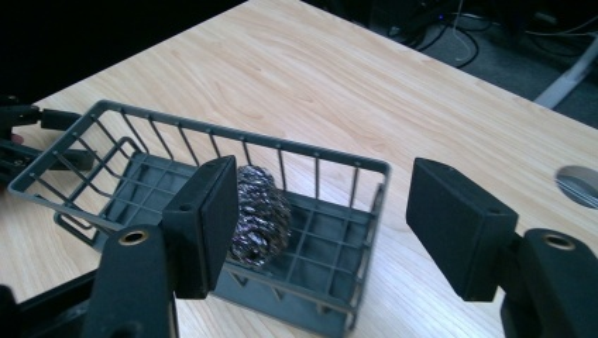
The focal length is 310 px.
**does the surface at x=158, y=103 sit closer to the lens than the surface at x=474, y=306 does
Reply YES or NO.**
NO.

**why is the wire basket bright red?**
It isn't, it's dark grey-green.

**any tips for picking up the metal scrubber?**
Close gently around its middle and lift slowly so the wire strands don't snag on the basket.

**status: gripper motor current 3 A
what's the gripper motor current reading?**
3 A

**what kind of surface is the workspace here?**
It's a light wood-grain tabletop.

